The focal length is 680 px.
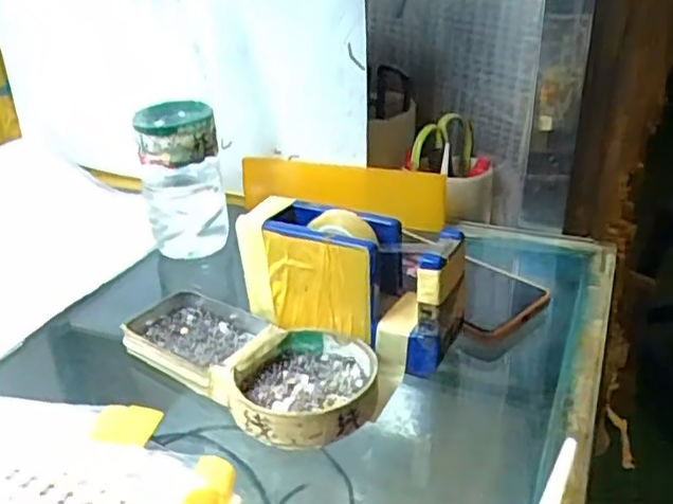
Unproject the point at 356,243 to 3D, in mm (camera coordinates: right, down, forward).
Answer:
(11, -5, 391)

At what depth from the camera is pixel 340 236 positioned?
0.396m

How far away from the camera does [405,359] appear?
1.318 feet

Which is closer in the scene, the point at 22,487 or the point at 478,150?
the point at 22,487

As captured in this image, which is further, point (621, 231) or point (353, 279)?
point (621, 231)

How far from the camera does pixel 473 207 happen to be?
618mm

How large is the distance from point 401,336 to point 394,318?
14mm

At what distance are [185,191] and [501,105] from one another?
0.289 m

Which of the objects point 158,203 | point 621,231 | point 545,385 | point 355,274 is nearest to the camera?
point 355,274

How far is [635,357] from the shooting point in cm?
154.7

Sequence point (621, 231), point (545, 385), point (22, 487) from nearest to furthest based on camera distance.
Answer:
point (22, 487), point (545, 385), point (621, 231)

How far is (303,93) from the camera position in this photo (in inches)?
23.20

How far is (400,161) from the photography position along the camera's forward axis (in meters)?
0.655

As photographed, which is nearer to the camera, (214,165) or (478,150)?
(214,165)

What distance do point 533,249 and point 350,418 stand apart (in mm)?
277

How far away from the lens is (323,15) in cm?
54.8

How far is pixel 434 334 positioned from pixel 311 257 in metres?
0.085

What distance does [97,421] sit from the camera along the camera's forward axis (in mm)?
353

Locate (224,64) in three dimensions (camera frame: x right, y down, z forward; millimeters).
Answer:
(-97, -162, 589)

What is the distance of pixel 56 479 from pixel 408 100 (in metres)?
0.484

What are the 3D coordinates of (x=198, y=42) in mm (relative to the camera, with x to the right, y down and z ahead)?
(-116, -176, 575)

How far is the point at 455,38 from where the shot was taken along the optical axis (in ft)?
2.147

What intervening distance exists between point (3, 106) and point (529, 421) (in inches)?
25.33
